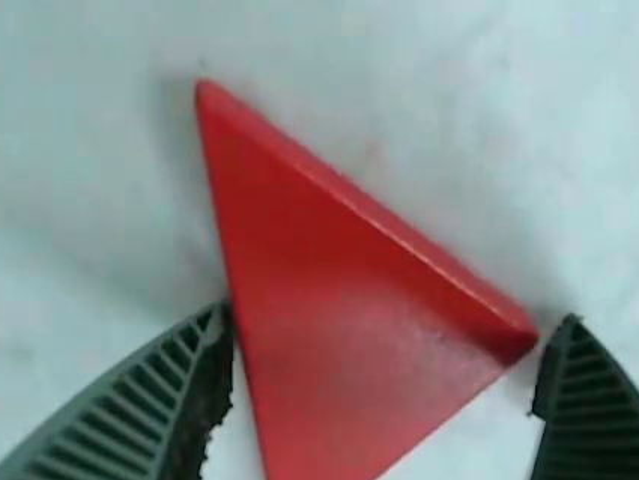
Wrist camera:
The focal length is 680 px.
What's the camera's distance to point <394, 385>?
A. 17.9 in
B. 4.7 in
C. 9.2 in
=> B. 4.7 in
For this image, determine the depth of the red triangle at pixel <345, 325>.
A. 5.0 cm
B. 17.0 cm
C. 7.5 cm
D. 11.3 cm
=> D. 11.3 cm
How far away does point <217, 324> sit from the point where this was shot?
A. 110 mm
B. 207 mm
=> A. 110 mm
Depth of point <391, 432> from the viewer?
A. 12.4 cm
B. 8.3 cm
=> A. 12.4 cm
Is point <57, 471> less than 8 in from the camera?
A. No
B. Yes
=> B. Yes
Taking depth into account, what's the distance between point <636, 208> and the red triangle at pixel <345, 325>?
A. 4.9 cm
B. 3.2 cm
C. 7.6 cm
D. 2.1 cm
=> A. 4.9 cm
